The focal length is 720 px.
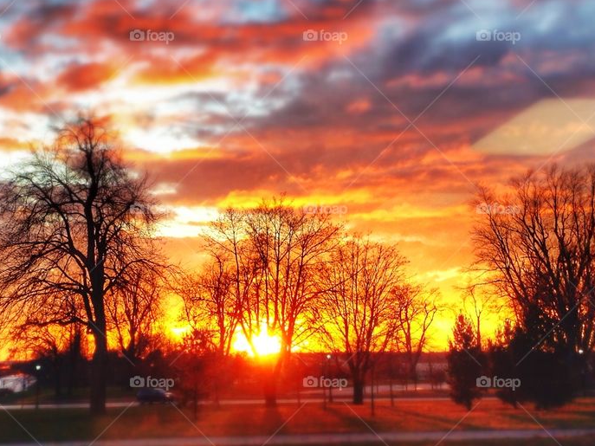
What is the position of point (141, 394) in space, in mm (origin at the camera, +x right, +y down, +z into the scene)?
(-10343, 11385, 47653)

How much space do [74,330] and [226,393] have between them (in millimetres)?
19778

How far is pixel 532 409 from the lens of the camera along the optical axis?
31181mm

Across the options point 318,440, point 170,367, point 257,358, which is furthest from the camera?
point 257,358

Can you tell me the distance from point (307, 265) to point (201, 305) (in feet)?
21.1

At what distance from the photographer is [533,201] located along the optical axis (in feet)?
138

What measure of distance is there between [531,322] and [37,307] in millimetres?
20622

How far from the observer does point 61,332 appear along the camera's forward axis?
31367mm

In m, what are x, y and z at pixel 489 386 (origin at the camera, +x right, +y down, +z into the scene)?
(8.66, 7.38, 32.12)

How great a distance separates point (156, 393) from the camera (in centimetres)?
4855

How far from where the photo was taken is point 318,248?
39.0m

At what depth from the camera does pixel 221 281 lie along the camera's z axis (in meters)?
39.7

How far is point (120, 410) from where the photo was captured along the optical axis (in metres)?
34.8

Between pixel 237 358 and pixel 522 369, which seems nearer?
pixel 522 369

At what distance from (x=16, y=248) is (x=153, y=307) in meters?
5.87

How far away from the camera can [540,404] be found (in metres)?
30.0

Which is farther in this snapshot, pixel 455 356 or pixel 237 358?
pixel 237 358

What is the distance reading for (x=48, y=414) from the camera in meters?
32.1

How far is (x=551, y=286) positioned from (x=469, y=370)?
985 cm

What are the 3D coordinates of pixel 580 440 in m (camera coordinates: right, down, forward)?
(7.97, 6.12, 20.01)

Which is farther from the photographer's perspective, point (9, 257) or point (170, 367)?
point (170, 367)

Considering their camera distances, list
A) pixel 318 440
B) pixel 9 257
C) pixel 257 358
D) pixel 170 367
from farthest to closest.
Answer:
pixel 257 358, pixel 170 367, pixel 9 257, pixel 318 440

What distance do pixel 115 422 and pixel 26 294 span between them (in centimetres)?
610
